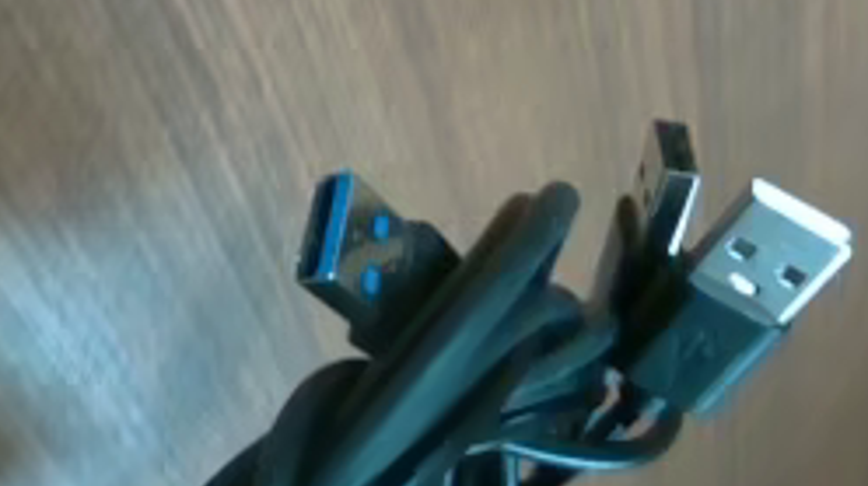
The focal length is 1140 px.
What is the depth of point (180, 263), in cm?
28.1
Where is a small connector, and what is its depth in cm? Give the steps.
Pixel: (708, 323)
Edges: (644, 390), (814, 209)
Span in pixels = √((814 − 644)² + (390 − 209)²) = 248 px
Real span ≈ 2.8 cm
Distance from the camera = focal length × real span ÷ span in pixels = 1140 × 2.8 ÷ 248 = 12.9 cm
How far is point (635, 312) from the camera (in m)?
0.133
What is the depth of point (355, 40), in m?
0.281
